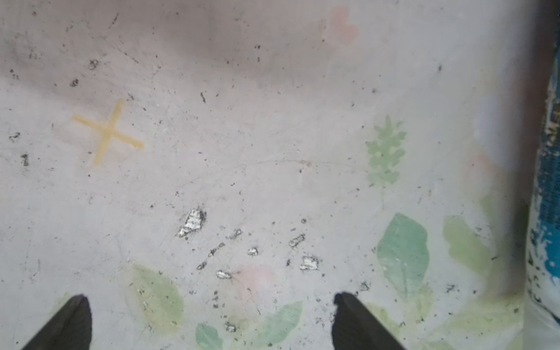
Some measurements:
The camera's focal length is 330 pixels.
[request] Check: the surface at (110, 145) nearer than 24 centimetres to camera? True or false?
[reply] true
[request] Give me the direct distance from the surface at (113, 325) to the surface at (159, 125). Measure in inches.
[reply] 4.2 inches
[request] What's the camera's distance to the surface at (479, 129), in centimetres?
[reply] 19.7 centimetres
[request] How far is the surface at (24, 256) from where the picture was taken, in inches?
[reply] 5.7 inches
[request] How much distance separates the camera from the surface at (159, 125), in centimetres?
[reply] 14.4 centimetres
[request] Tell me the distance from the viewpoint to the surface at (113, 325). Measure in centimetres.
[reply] 17.3 centimetres
